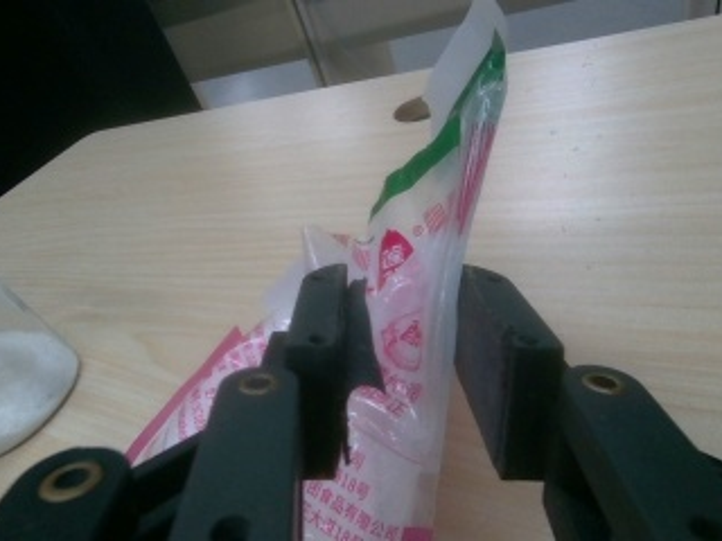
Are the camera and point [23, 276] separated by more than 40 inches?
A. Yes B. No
B
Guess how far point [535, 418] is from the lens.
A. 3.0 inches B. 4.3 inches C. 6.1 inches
A
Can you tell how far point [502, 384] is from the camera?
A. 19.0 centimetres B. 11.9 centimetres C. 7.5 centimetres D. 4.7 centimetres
C
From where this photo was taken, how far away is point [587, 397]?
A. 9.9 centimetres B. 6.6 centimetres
B
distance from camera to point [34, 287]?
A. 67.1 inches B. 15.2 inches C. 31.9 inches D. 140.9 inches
B
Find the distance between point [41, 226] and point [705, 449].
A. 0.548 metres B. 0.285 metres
A
